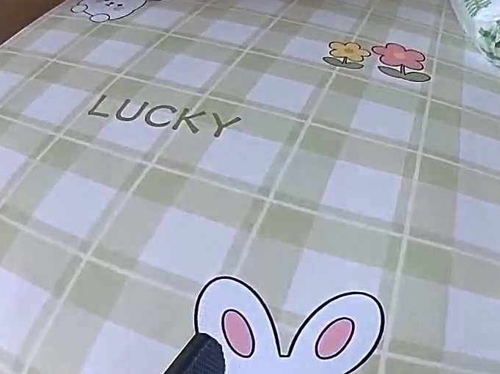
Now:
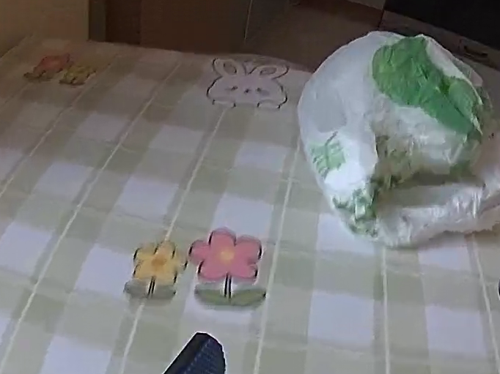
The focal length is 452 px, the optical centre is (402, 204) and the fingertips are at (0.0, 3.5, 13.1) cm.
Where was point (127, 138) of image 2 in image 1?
out of view
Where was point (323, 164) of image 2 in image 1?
[474, 7]
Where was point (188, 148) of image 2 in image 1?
[359, 3]
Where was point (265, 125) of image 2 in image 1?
[416, 1]
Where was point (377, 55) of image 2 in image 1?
out of view
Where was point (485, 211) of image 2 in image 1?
out of view
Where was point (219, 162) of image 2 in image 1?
[386, 12]
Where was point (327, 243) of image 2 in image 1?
[471, 64]
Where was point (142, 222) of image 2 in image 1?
[332, 30]
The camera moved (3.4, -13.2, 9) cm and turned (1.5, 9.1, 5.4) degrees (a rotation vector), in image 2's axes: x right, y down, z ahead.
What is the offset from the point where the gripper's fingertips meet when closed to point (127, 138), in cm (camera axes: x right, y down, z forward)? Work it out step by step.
Same point in image 1: out of view, so can't triangulate
Depth ≈ 28.3 cm
Right of the camera ≈ -20.0 cm
Down from the camera ≈ -4.8 cm
Offset = (right, down, depth) - fingertips = (-20.0, -4.8, 28.3) - (0.0, 3.5, 13.1) = (-20.0, -8.3, 15.2) cm
Would the fingertips close on that exact spot? no
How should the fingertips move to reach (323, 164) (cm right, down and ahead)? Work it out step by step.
Same point in image 1: (474, 7)
Lens distortion: too large to triangulate
Depth ≈ 26.3 cm
Right of the camera = (x - centre x) · depth / focal length = (323 - 402) · 26.3 / 452 = -4.6 cm
Down from the camera = (y - centre y) · depth / focal length = (164 - 204) · 26.3 / 452 = -2.3 cm
Offset = (right, down, depth) - fingertips = (-4.6, -2.3, 26.3) - (0.0, 3.5, 13.1) = (-4.6, -5.8, 13.2) cm
Would the fingertips close on that exact spot? no
